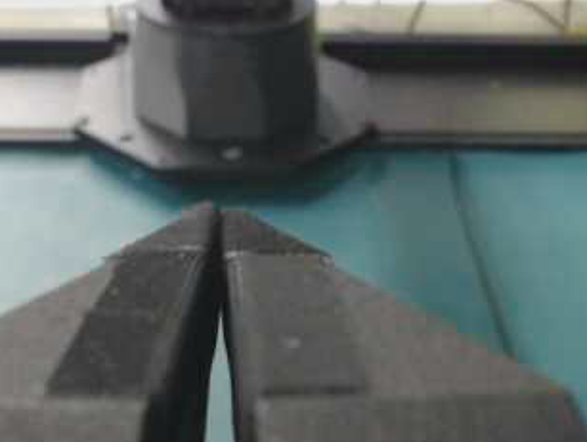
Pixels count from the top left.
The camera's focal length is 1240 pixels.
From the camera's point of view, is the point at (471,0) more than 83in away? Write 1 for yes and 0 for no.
0
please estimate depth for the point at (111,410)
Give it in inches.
3.5in
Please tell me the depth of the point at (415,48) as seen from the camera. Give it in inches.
33.2in
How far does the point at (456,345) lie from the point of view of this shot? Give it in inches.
4.0in
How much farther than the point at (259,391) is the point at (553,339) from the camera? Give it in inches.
19.4in
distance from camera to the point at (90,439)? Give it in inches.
3.3in
